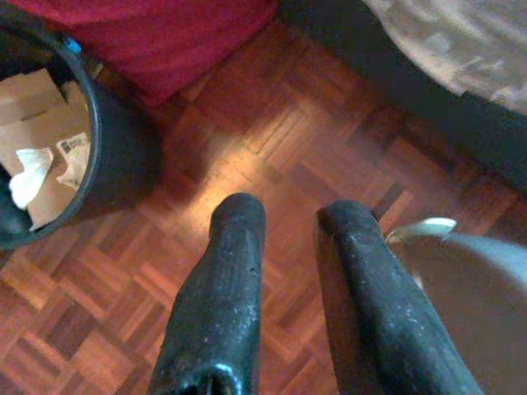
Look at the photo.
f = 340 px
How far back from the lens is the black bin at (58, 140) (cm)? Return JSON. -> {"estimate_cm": 54}
